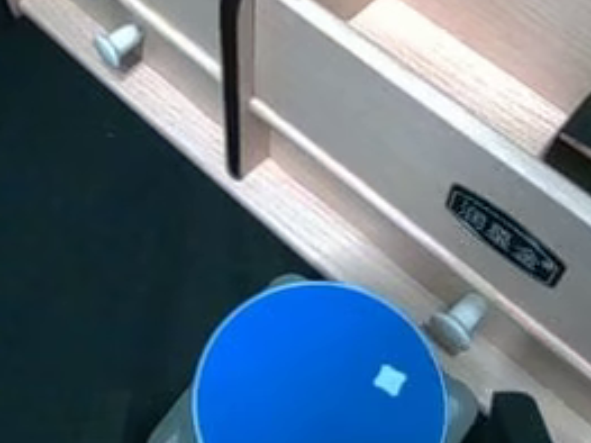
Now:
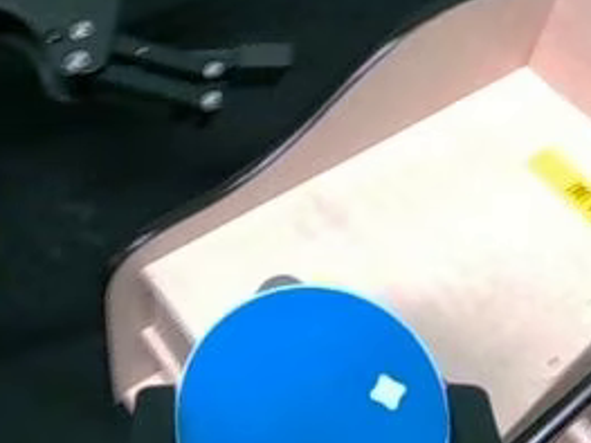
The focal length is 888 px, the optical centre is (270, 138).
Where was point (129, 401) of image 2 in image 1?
[24, 8]
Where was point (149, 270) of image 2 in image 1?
out of view
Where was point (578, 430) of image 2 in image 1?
out of view
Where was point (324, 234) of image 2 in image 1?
out of view
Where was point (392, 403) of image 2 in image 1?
moved
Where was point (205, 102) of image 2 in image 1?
out of view
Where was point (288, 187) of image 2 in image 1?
out of view
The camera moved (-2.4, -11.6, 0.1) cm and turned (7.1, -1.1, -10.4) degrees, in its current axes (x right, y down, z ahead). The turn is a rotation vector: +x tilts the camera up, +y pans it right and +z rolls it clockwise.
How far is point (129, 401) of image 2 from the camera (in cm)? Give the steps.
Match in image 1: (24, 8)
Lens distortion: small
Corrected for the turn = (24, 8) rotated by (-7.1, 1.1, 10.4) degrees = (62, 79)
Parallax in y = 79 − 401 = -322 px
Pixels from centre = 79 − 138 = -59 px
Depth = (focal length × move down − pixels from centre × move ahead) ÷ parallax = (888 × (-11.6) − (-59) × 0.1) ÷ (-322) = (-10300.8 − (-5.9)) ÷ (-322) = -10294.9 ÷ (-322) = 32.0 cm
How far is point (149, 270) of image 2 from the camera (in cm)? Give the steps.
Match in image 1: out of view, so can't triangulate
Depth ≈ 26.4 cm
